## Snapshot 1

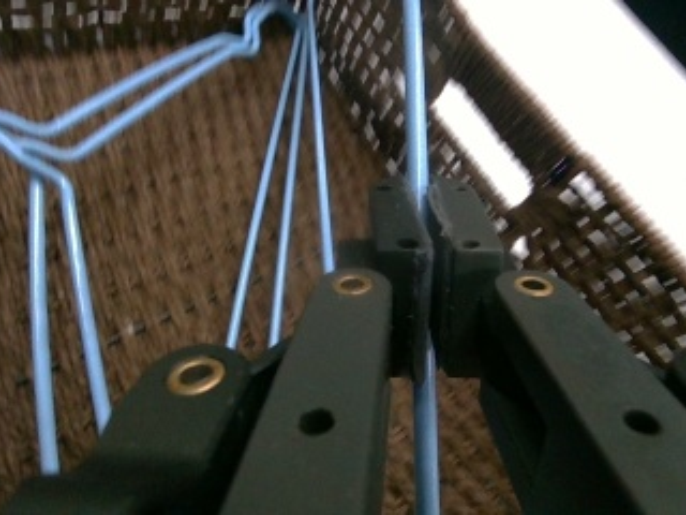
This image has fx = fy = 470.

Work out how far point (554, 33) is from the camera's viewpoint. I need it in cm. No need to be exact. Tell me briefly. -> Somewhere near 51 centimetres.
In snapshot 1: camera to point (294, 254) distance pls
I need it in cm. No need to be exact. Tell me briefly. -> Roughly 26 centimetres.
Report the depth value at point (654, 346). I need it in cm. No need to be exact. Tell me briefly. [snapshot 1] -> Looks like 20 centimetres.
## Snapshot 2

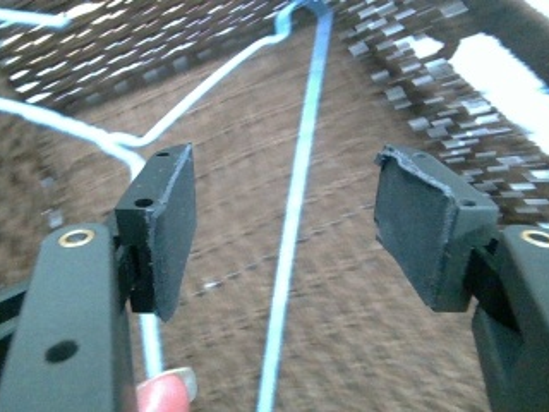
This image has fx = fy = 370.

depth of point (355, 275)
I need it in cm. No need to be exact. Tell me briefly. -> About 22 centimetres.
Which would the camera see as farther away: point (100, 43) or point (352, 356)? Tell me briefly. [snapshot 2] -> Point (100, 43) is farther.
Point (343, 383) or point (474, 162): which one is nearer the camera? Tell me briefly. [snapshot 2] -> I'd say point (343, 383).
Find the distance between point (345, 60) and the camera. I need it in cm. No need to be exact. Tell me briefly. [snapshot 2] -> 30 centimetres.
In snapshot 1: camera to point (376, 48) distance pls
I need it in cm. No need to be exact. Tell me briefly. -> Maybe 28 centimetres.
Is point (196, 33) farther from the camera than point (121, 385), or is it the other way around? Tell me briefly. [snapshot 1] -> Point (196, 33) is the farther one.
